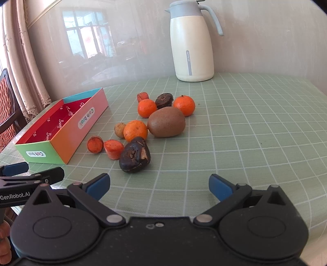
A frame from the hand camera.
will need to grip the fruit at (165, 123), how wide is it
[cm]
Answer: Looks like 5.9 centimeters.
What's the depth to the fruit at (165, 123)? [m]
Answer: The camera is 0.221 meters from the fruit at (165, 123).
